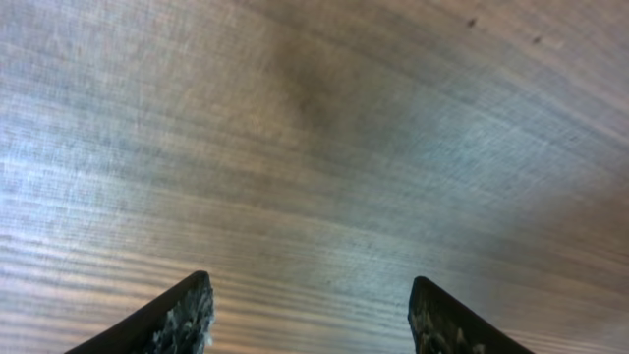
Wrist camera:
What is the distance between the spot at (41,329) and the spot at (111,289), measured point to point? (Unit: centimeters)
3 cm

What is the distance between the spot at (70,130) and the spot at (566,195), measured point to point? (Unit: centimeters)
22 cm

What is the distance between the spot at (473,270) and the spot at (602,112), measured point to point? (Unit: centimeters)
10 cm

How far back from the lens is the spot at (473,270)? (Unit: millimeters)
172 mm

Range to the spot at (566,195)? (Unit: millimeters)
161 mm

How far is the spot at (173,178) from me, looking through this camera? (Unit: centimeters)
11 cm

